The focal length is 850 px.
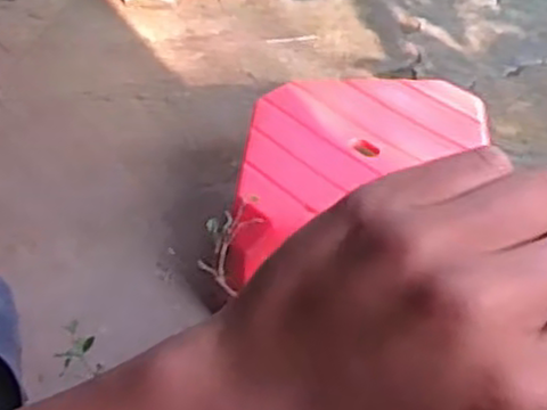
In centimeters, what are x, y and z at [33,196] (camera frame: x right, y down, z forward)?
(-35.5, -1.3, 123.1)

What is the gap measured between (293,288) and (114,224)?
97.5 centimetres

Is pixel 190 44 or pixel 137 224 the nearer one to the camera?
pixel 137 224

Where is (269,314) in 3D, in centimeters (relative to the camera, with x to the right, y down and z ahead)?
(-0.2, 3.3, 25.6)

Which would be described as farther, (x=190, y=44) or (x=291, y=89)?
(x=190, y=44)

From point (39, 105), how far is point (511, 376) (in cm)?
128.5

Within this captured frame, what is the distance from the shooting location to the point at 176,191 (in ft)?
4.042

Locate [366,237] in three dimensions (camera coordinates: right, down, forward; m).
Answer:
(0.026, 0.009, 0.246)

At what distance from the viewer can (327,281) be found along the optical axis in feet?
0.812

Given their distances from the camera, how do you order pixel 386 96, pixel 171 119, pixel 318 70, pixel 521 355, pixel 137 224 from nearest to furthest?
pixel 521 355 → pixel 386 96 → pixel 137 224 → pixel 171 119 → pixel 318 70

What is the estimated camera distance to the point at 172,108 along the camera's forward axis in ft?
4.489

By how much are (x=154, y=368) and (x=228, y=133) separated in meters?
1.077

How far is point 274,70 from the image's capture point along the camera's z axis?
1.513m

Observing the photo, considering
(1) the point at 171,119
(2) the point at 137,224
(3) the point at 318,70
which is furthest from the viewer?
(3) the point at 318,70

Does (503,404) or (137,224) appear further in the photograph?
(137,224)

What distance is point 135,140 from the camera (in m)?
1.308

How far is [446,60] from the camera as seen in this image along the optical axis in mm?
1500

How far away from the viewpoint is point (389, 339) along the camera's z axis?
0.230 m

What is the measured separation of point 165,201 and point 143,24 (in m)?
0.563

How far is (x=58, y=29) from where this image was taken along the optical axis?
1.652 m

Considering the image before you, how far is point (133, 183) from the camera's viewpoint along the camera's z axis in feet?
4.064

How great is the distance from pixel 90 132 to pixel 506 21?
811mm

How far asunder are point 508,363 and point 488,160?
0.215 feet
